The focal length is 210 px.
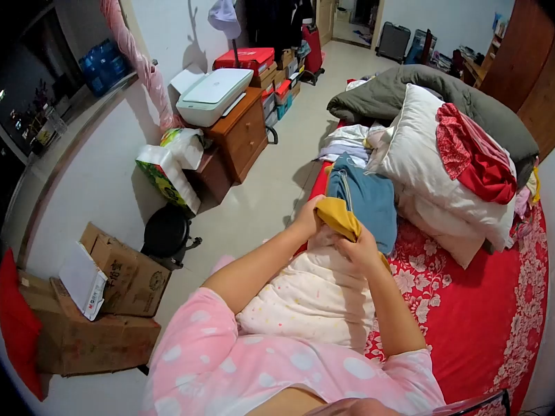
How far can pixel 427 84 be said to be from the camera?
0.71 metres

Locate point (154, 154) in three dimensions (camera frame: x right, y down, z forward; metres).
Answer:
(-0.608, -0.266, 0.897)

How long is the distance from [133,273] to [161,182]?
50.9cm

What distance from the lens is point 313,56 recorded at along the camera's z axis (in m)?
1.78

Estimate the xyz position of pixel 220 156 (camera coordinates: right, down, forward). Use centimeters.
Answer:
(-33.4, -30.3, 118.8)

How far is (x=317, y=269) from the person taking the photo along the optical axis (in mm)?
435

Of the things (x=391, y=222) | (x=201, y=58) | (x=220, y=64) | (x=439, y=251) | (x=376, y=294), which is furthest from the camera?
(x=220, y=64)

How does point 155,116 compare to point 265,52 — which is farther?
point 265,52

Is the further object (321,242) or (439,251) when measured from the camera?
(439,251)

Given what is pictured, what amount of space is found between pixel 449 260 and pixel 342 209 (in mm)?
650

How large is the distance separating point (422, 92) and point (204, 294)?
0.91 meters

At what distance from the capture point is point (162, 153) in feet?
2.96

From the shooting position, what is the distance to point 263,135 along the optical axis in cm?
148.2

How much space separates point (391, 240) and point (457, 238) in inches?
12.75

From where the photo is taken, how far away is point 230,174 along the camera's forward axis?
132.6cm

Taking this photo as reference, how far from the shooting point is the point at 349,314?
0.44m

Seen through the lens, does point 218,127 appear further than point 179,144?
Yes

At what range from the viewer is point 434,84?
2.238 ft

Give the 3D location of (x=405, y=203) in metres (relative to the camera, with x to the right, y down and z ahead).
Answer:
(0.448, -0.018, 0.650)

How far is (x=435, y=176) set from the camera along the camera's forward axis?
20.13 inches

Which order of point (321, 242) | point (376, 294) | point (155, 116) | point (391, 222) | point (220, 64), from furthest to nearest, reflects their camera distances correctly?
point (220, 64) → point (155, 116) → point (391, 222) → point (321, 242) → point (376, 294)

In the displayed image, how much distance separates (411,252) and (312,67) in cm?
201.0

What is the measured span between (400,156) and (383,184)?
0.353 feet
